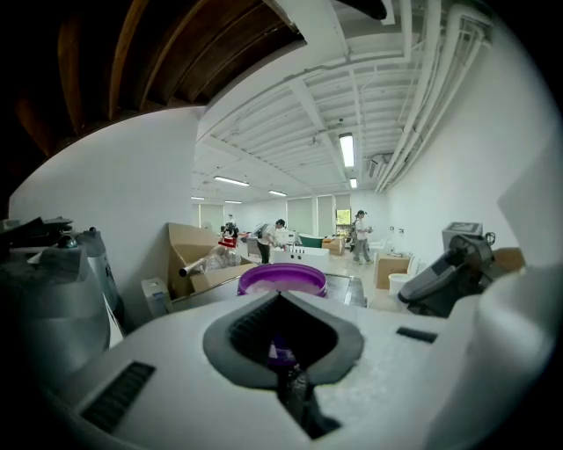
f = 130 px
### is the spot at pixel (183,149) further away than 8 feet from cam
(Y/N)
N

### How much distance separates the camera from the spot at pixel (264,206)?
17.5 feet.

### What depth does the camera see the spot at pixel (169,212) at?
I'd estimate 3.4 feet.

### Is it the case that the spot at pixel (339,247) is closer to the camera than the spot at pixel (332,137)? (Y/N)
N

